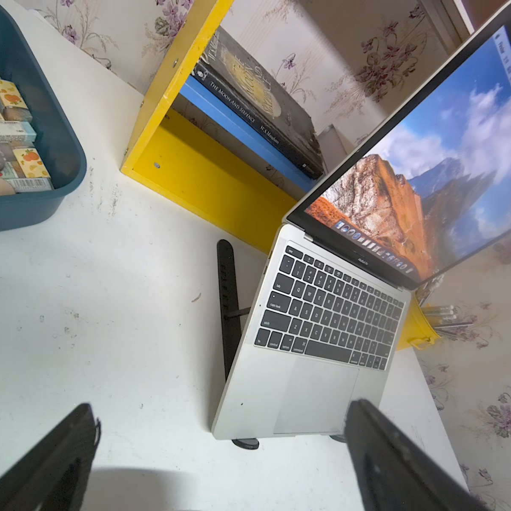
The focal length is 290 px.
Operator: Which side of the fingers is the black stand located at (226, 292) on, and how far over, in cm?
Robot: right: 0.2
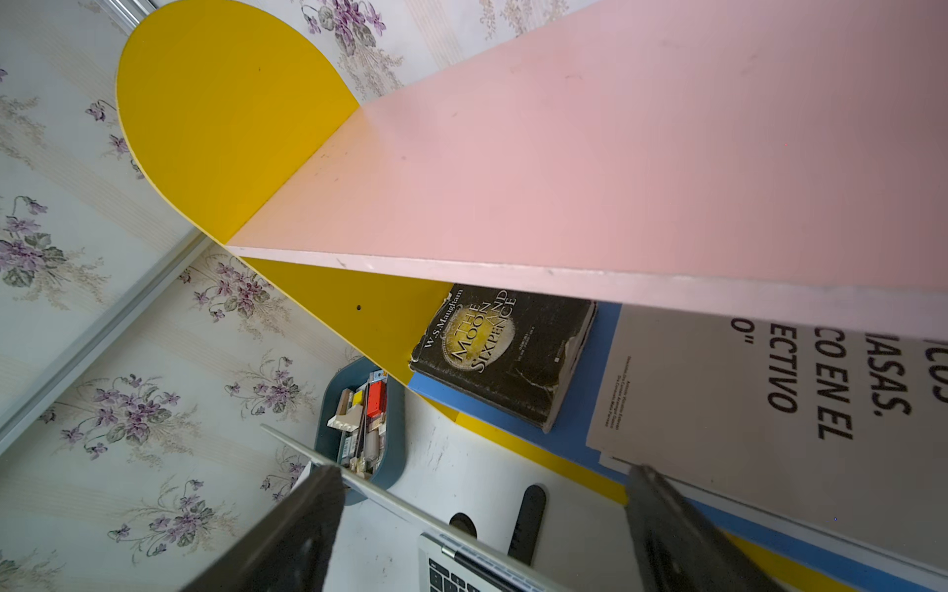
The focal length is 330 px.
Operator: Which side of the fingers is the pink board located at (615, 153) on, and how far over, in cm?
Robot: right: 4.6
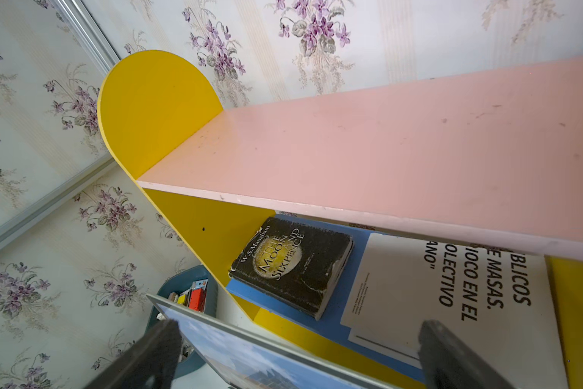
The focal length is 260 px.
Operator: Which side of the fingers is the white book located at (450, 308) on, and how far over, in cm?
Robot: right: 19.1
